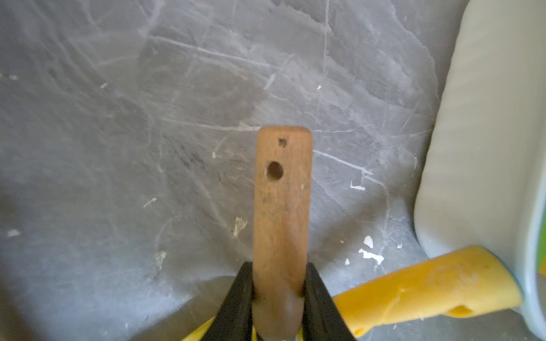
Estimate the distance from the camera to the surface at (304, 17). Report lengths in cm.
Maybe 12.2cm.

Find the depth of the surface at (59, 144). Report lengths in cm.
8.9cm.

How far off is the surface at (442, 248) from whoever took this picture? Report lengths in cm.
Around 12.7cm.

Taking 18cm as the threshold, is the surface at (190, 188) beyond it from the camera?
No.

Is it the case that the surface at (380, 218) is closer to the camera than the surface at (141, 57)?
No.

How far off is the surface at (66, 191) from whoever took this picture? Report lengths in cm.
Approximately 9.0cm.

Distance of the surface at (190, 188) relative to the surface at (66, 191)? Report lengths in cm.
They're about 5.4cm apart.

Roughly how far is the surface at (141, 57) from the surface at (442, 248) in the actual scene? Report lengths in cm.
I get 21.0cm.

